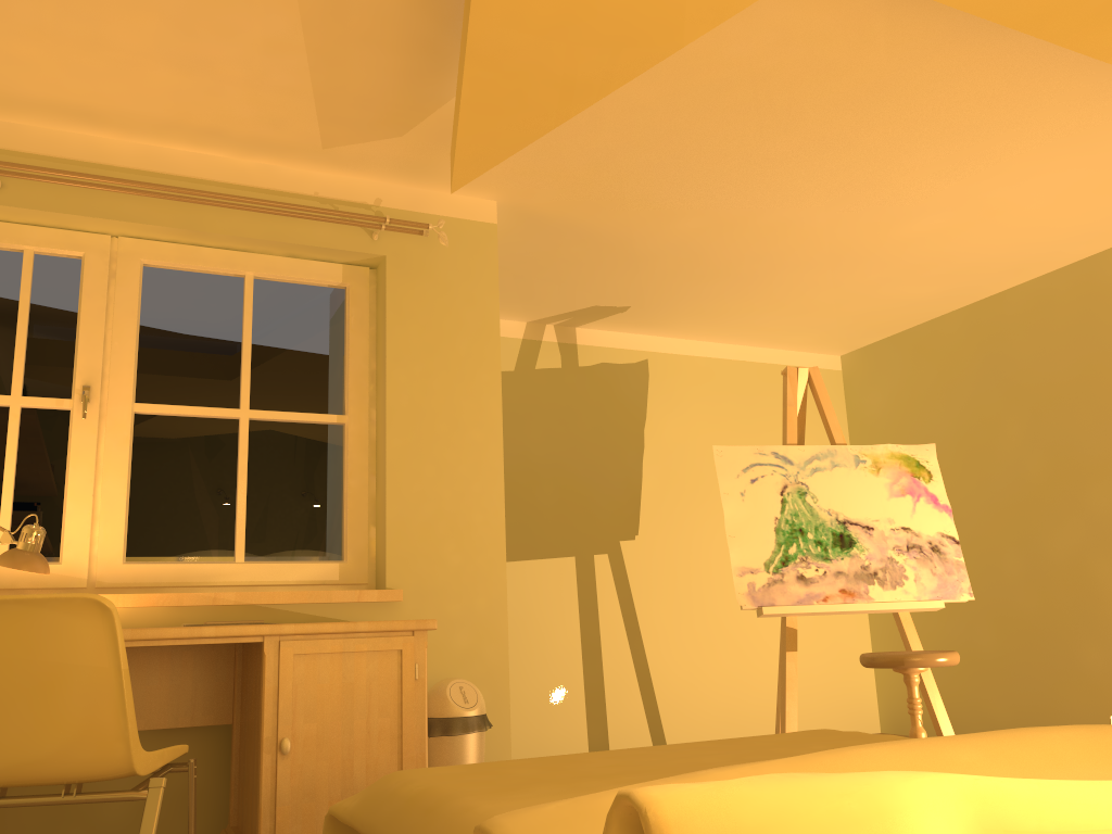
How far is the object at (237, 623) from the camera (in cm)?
273.0
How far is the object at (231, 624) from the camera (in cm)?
279.7
